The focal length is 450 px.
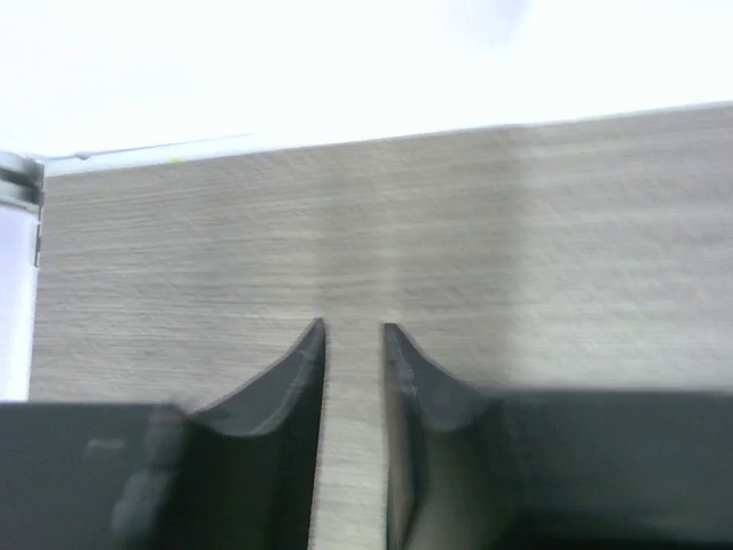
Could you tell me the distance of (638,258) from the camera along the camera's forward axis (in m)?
0.17

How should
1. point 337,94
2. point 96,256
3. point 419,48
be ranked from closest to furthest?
point 419,48 < point 337,94 < point 96,256

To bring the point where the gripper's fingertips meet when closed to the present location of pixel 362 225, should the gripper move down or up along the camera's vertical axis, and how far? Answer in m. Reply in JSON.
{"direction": "up", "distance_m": 0.042}

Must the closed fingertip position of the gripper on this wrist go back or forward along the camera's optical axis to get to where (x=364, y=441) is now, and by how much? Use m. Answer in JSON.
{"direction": "forward", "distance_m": 0.043}

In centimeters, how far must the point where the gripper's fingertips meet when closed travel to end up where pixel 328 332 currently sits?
5.5

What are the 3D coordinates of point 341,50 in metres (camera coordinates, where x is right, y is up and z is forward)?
(-0.009, 0.082, 0.161)

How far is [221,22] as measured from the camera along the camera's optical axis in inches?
5.78

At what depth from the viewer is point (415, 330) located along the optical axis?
0.19 meters

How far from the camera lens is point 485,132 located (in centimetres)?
18.8

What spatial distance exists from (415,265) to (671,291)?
0.315ft

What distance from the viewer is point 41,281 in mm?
259

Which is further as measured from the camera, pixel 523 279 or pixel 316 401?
pixel 523 279

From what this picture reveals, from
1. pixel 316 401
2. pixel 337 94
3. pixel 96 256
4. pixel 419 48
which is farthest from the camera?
pixel 96 256

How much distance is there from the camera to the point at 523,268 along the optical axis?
178 millimetres

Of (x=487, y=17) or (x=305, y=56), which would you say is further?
(x=305, y=56)

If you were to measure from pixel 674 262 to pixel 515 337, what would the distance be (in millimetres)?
62

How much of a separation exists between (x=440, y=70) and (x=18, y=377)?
12.63 inches

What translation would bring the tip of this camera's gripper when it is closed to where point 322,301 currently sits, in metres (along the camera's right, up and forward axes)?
(-0.017, 0.007, 0.054)

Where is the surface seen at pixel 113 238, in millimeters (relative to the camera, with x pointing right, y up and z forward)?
(-139, 21, 245)

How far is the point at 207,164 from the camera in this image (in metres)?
0.23

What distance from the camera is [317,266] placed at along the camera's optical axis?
0.676 feet

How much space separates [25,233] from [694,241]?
0.38 meters

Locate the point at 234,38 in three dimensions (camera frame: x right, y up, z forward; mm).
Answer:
(-47, 83, 156)

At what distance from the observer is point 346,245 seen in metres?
0.20

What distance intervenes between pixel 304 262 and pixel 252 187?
48mm

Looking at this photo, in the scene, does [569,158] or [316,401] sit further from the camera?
[569,158]

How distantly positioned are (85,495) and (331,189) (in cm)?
18.6
